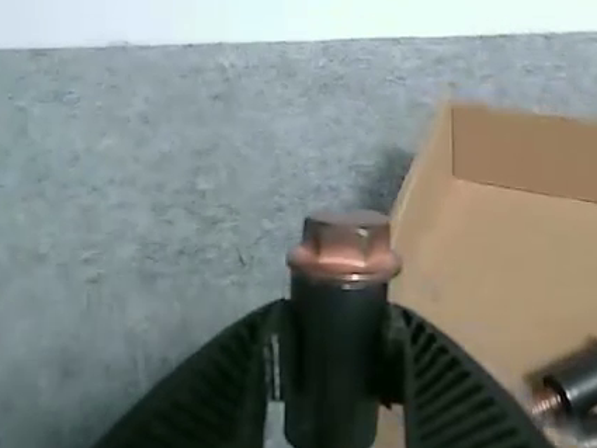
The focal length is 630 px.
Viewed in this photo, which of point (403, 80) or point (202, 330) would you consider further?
point (403, 80)

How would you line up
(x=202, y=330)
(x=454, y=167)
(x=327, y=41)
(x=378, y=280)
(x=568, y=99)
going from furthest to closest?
(x=327, y=41), (x=568, y=99), (x=454, y=167), (x=202, y=330), (x=378, y=280)

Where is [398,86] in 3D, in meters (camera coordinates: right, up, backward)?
(0.063, 0.088, -0.397)

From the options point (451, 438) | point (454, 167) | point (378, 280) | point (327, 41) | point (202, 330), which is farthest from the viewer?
point (327, 41)

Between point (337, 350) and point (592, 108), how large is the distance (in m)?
0.308

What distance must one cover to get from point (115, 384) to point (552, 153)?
0.217 m

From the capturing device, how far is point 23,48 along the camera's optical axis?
479 mm

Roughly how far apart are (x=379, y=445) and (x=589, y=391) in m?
0.077

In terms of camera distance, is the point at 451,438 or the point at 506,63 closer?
the point at 451,438

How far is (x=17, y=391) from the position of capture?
10.60 inches

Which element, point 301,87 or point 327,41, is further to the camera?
point 327,41

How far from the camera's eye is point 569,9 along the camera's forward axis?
414 mm

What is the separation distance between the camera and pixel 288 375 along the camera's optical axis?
0.121 metres

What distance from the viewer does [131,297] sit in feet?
0.972

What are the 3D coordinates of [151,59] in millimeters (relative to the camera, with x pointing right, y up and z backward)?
(-103, 115, -455)

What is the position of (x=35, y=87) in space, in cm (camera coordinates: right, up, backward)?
(-17.4, 9.1, -44.2)

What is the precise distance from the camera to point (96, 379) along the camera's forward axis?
0.877ft

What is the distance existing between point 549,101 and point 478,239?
130 millimetres

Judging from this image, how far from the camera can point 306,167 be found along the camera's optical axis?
0.348 metres

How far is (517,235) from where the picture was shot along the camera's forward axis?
292 mm

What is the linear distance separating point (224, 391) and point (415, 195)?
0.175 meters

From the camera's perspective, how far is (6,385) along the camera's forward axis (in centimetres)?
27.2

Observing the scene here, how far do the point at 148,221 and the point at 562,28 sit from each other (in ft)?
1.009
